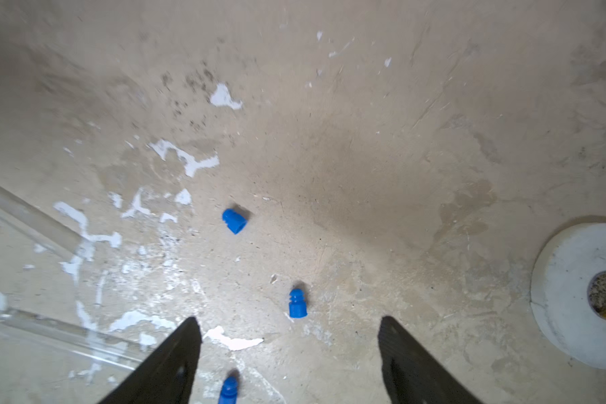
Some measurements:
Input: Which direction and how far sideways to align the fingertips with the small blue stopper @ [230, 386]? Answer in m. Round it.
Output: 0.05 m left, roughly.
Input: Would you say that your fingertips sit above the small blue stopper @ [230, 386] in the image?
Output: Yes.
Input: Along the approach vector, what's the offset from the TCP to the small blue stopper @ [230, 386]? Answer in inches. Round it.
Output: 2 in forward.
